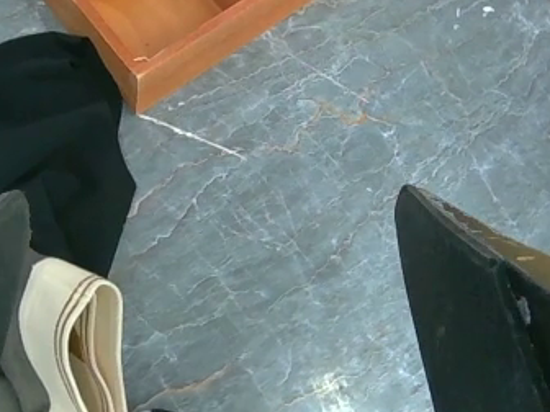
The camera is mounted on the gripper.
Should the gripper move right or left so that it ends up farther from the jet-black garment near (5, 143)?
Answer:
Right
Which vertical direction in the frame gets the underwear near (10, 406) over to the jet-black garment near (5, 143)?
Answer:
Up
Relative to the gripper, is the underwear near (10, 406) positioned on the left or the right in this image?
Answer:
Left
